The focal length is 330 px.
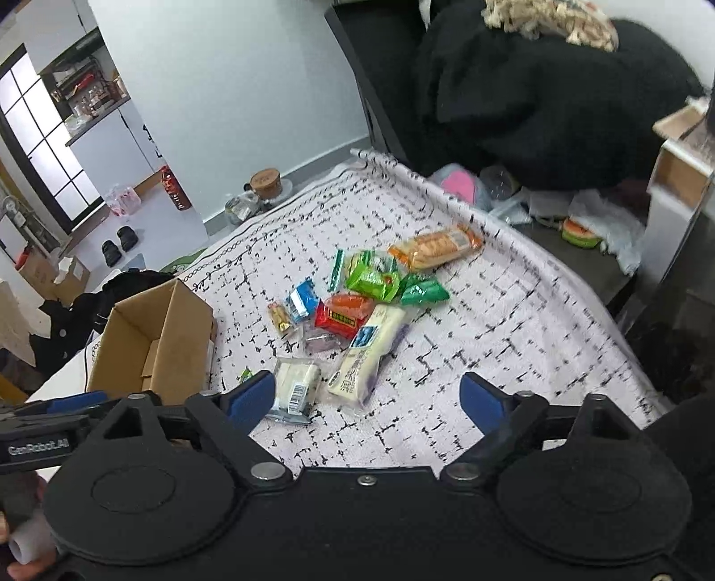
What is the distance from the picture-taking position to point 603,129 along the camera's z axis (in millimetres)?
275

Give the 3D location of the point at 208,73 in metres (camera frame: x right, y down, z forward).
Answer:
(-0.626, -0.872, 0.995)

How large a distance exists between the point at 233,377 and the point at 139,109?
1238 mm

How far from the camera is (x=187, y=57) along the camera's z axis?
0.90m

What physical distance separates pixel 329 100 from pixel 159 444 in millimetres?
1562

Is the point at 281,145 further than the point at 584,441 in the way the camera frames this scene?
Yes

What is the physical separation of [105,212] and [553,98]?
3131 mm

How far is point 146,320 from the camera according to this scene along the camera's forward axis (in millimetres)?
428

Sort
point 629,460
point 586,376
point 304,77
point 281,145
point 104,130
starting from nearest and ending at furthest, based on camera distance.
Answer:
point 629,460
point 586,376
point 304,77
point 281,145
point 104,130

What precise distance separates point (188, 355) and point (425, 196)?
1.232 feet

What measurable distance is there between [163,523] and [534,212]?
1.614 ft

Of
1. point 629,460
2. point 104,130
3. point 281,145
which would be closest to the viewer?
point 629,460

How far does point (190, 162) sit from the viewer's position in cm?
120.6

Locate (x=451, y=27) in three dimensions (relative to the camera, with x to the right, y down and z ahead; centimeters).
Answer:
(11.8, -37.5, 34.8)

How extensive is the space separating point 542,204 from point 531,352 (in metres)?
0.23

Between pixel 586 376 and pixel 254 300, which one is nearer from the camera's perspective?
pixel 586 376

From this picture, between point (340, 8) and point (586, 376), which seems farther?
point (340, 8)

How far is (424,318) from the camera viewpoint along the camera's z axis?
0.36 m

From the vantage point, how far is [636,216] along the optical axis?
37.4cm

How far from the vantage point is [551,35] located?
0.29 metres

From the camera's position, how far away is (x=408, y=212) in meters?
0.47

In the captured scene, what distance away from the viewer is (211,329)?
0.41 metres

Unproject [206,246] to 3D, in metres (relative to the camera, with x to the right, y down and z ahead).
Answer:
(-0.723, -0.217, 1.376)
